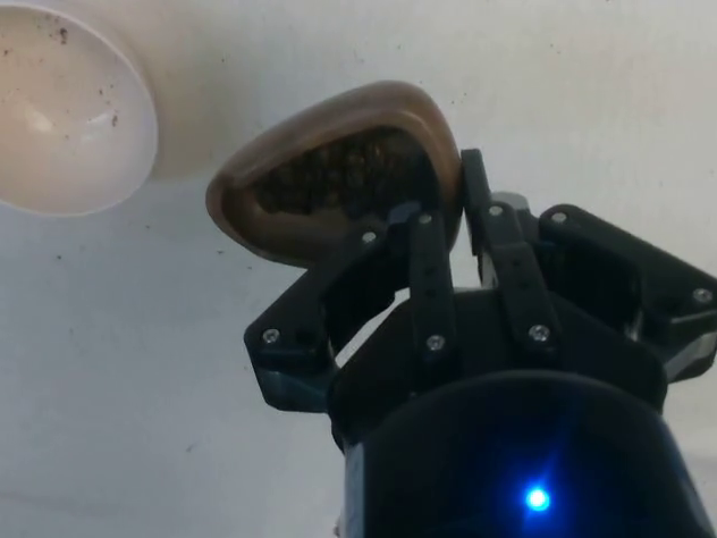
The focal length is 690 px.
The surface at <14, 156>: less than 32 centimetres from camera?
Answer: no
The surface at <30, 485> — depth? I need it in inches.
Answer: Around 24.7 inches.
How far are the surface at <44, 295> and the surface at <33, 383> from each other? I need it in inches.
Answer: roughly 3.7 inches
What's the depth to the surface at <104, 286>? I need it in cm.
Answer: Its depth is about 49.6 centimetres.
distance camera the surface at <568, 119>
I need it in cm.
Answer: About 44.1 centimetres.
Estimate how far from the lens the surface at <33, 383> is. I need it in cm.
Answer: 54.9 centimetres from the camera.
